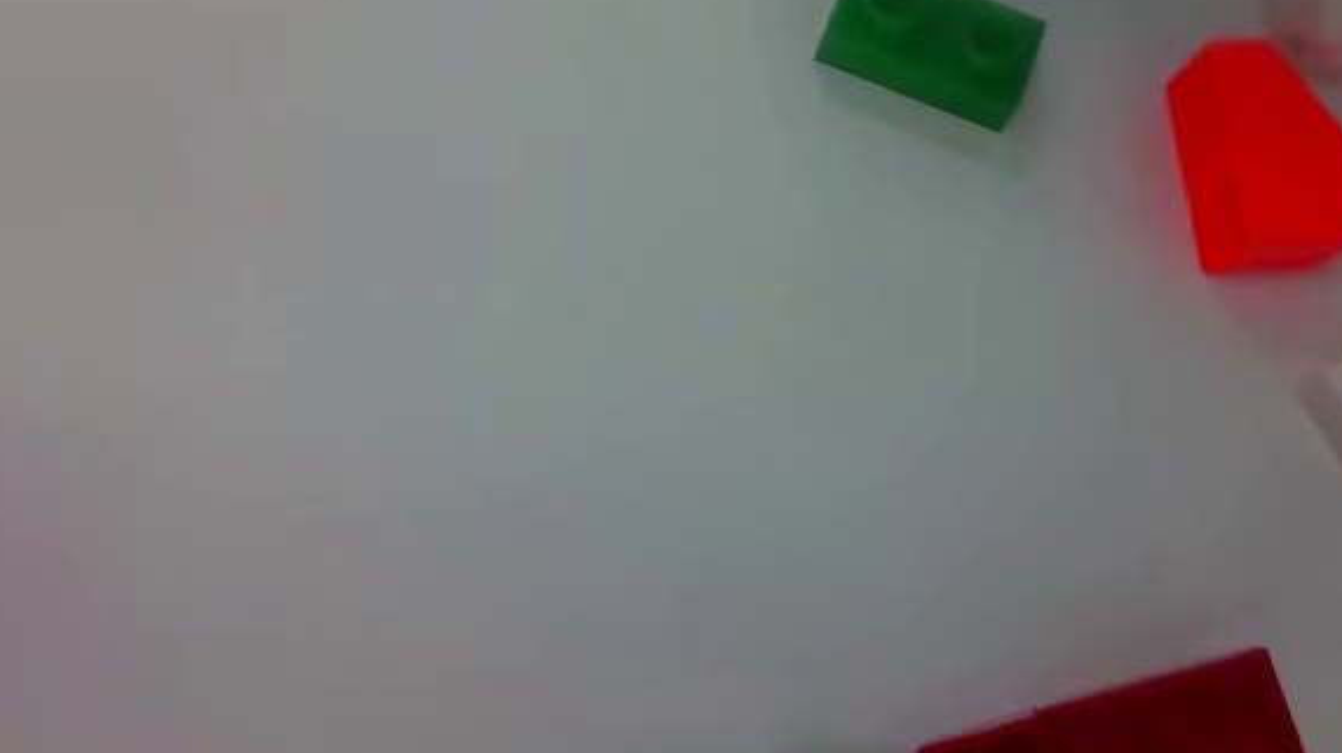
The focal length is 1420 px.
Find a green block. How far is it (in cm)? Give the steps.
Position in the image: (911, 34)
Edge pixels: (835, 2), (1029, 79)
Size in pixels = √((1029 − 835)² + (79 − 2)²) = 209 px
Physical size ≈ 3.1 cm
Depth = focal length × physical size / size in pixels = 1420 × 3.1 / 209 = 21.1 cm
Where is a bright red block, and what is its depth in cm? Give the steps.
Position in the image: (1282, 198)
Edge pixels: (1248, 40), (1295, 265)
Size in pixels = √((1295 − 1248)² + (265 − 40)²) = 230 px
Physical size ≈ 3.4 cm
Depth = focal length × physical size / size in pixels = 1420 × 3.4 / 230 = 21.0 cm
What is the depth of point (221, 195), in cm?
20.2
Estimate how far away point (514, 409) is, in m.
0.20
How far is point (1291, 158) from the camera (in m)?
0.21
